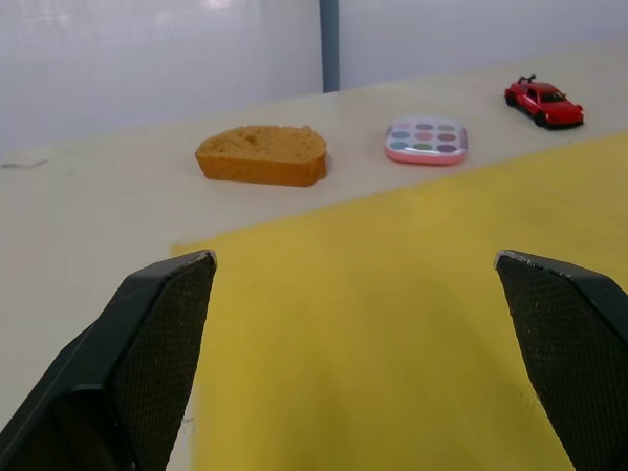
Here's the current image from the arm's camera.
Input: how far the surface at (134, 446) from the surface at (623, 318)
Answer in a sentence.
Output: The 3D distance between the surface at (134, 446) and the surface at (623, 318) comes to 7.8 centimeters.
Input: Depth estimate for the surface at (327, 1), please. Answer in a sentence.
Output: Seen from the camera, the surface at (327, 1) lies at a depth of 66.9 centimeters.
Input: Report the depth value at the surface at (134, 446). Answer in a sentence.
Output: The depth of the surface at (134, 446) is 6.2 centimeters.
Input: What is the distance between the surface at (601, 300) and the surface at (512, 108), measured point to point? Answer in a sentence.
Output: distance from the surface at (601, 300) to the surface at (512, 108) is roughly 46.4 centimeters
Input: Depth of the surface at (512, 108) from the viewer? Answer in a sentence.
Output: Measured from the camera, the surface at (512, 108) is 46.8 centimeters away.
Input: How far back from the lens is the surface at (623, 318)? Answer in a sentence.
Output: The distance between the lens and the surface at (623, 318) is 6.5 centimeters.
Input: Along the viewing direction, how far away is the surface at (602, 436)? Answer in a sentence.
Output: The surface at (602, 436) appears at a camera distance of 6.5 centimeters.
